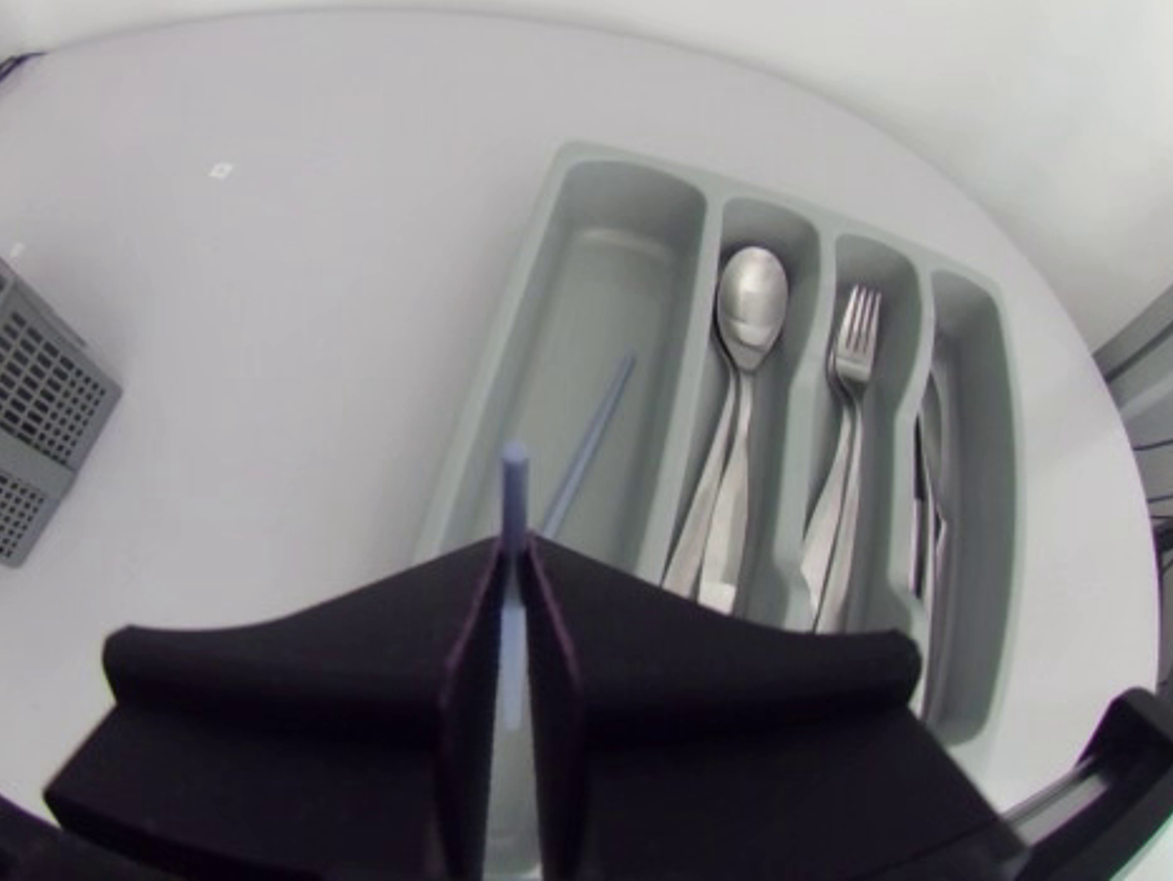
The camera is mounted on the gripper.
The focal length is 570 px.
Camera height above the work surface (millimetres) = 262
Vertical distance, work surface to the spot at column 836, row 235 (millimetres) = 58
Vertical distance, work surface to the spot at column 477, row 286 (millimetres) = 0
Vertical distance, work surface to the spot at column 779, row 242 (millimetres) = 38
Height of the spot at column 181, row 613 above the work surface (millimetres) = 0
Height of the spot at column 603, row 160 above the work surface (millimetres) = 59
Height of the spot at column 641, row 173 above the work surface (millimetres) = 54
